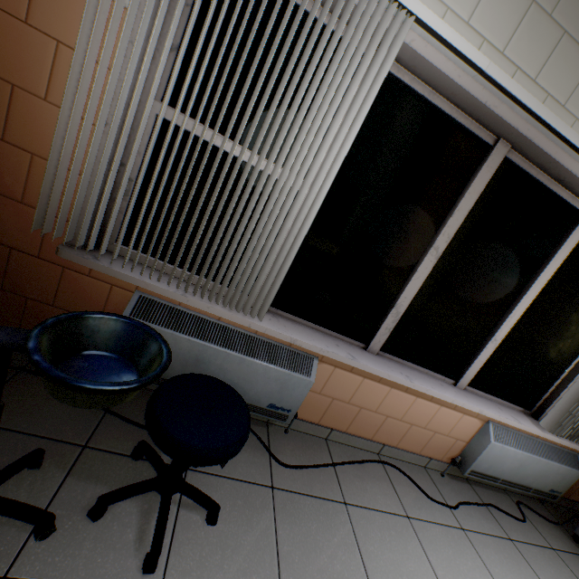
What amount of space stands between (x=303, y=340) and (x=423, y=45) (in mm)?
1678

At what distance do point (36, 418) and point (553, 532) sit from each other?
4.00 meters

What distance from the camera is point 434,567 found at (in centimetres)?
168

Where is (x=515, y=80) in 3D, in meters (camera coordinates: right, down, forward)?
(1.21, -1.13, 1.56)

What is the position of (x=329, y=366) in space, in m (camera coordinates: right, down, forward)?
(0.28, 0.54, 2.04)

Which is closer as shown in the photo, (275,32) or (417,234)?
(275,32)

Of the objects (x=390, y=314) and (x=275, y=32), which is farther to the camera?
(x=390, y=314)

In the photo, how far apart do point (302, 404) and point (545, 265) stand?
2085 millimetres

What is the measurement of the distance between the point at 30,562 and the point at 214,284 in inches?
48.6

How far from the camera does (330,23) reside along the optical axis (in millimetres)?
1266

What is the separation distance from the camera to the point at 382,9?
1.26 m

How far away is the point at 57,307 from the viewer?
164 cm

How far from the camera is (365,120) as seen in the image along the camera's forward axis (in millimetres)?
1688

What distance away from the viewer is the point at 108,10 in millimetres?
1214

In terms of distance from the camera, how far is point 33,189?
4.70 ft

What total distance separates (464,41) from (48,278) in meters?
2.42

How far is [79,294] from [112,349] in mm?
811

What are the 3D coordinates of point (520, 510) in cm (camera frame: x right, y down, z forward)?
(204, 196, 256)

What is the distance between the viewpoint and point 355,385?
6.97 ft

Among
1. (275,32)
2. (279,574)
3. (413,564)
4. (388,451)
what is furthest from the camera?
(388,451)

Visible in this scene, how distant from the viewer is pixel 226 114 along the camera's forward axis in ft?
5.20

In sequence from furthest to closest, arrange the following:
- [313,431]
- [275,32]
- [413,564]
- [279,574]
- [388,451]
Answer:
1. [388,451]
2. [313,431]
3. [413,564]
4. [275,32]
5. [279,574]

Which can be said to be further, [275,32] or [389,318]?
[389,318]
